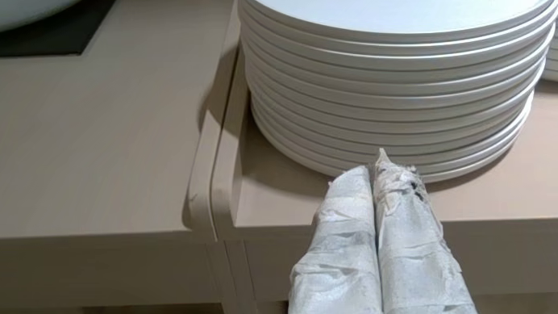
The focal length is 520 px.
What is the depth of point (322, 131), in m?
0.36
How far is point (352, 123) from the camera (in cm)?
34.4
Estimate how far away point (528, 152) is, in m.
0.42
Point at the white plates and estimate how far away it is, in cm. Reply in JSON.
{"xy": [399, 37], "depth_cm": 30.2}
